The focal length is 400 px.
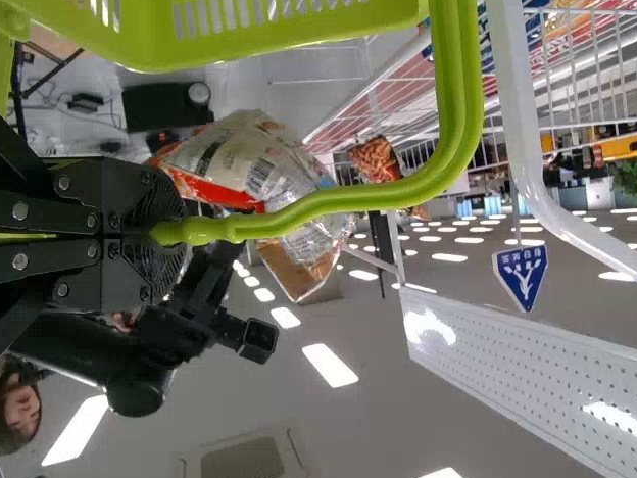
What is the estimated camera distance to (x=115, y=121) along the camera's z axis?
3.317 m

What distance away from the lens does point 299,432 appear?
10.391 feet

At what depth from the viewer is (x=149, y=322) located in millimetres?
514

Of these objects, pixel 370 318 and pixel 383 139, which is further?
pixel 370 318

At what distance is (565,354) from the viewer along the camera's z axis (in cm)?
55.0

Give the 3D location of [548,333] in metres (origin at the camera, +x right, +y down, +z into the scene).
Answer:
(0.330, 0.136, 0.571)

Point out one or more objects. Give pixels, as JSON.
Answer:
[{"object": "green handle", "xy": [331, 202]}]

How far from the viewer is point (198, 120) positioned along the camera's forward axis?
2.852 meters

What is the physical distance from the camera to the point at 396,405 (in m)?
3.373

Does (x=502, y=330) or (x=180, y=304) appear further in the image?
(x=502, y=330)

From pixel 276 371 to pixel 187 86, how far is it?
9.774ft

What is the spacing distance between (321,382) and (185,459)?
1425 mm

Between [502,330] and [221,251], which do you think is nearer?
[221,251]

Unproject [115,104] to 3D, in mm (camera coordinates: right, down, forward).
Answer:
(-1539, -1020, 3016)

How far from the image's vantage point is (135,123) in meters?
2.761

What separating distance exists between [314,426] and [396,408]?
69.5 cm

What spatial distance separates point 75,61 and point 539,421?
271.8cm

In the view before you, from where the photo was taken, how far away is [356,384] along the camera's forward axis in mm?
3835
